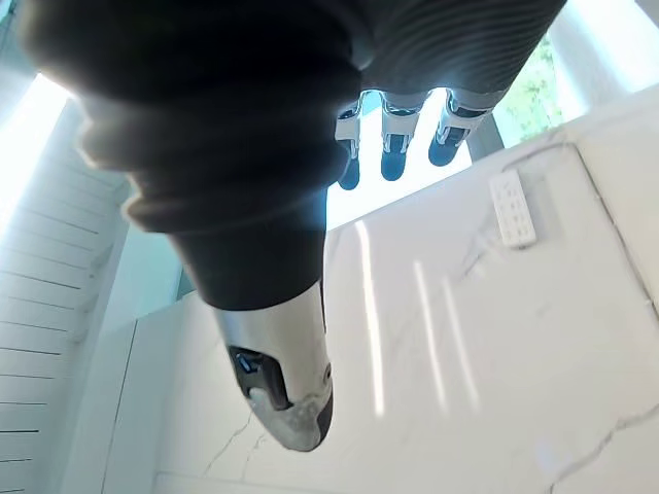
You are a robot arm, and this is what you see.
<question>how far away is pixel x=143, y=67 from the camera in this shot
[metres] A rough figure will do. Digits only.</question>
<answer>0.04</answer>
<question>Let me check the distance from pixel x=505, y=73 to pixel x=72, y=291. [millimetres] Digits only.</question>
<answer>2418</answer>
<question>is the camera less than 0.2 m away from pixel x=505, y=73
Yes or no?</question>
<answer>yes</answer>
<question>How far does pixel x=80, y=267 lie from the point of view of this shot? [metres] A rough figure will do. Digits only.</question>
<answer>1.93</answer>
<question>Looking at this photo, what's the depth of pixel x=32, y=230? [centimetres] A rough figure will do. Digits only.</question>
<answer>175</answer>
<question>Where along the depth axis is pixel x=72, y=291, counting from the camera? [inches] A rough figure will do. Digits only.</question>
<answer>75</answer>
